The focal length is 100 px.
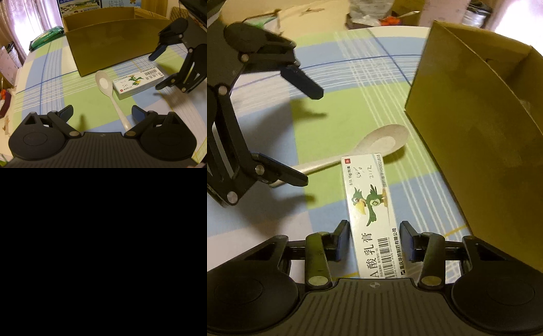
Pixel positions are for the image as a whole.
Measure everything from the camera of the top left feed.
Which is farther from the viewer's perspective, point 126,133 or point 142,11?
point 142,11

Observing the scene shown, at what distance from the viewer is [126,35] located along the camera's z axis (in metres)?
0.21

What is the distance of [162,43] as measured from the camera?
16.9 centimetres

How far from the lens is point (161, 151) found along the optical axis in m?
0.04

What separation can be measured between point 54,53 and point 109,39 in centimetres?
26.4

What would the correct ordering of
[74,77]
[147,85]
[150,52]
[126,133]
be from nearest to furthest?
[126,133], [147,85], [74,77], [150,52]

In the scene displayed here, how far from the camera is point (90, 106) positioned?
200 millimetres

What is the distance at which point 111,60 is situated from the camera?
255 millimetres

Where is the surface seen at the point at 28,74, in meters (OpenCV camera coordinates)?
(-0.287, -0.034, 0.289)

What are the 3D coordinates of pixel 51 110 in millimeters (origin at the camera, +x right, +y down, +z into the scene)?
(-122, 64, 198)

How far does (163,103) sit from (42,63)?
415mm

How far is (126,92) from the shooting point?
0.612ft

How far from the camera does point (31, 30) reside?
0.92 meters

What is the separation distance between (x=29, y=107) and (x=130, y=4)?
69.0 centimetres

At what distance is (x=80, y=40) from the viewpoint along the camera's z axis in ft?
0.58

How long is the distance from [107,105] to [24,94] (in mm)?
263

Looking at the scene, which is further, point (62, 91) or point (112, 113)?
point (62, 91)
